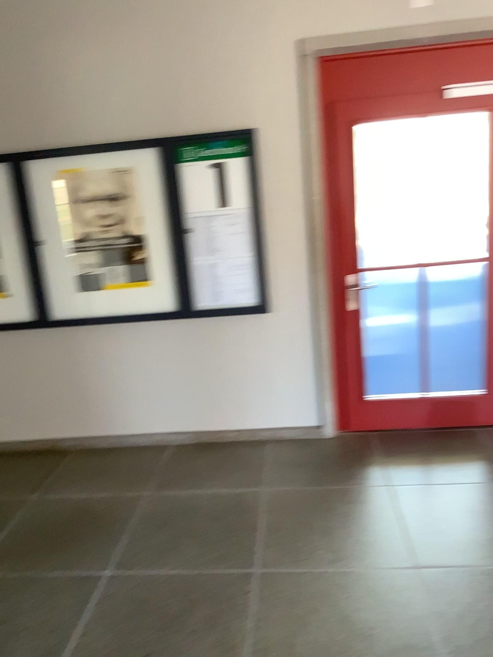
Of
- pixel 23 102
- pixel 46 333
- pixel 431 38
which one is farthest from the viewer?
pixel 46 333

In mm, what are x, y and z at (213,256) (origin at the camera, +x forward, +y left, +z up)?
(3525, 207, 416)

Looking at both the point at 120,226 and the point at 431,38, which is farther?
the point at 120,226

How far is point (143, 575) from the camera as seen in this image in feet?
7.93

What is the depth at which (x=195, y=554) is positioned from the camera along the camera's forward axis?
8.30 feet

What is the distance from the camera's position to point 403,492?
2.90 m

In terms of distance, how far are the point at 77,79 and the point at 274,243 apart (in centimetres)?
158

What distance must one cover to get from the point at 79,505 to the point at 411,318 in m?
2.28

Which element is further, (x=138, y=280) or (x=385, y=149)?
(x=138, y=280)

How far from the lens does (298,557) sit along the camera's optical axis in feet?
8.05

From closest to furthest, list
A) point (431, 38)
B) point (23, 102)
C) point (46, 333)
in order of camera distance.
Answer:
1. point (431, 38)
2. point (23, 102)
3. point (46, 333)

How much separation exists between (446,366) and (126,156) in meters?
2.44

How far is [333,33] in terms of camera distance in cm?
312

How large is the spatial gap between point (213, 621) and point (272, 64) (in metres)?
2.91

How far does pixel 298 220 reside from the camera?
3.42 meters

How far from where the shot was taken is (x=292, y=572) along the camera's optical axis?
2355 mm

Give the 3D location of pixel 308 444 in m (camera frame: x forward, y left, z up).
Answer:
(3.58, -0.41, -0.80)

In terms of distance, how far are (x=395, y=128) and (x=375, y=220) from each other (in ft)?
1.82

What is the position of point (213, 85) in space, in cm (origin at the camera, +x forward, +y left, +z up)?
(329, 19, 142)

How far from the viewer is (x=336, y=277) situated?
3484 millimetres

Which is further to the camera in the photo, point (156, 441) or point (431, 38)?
point (156, 441)

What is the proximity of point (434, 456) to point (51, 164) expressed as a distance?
298 cm

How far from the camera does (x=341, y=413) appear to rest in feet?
12.1
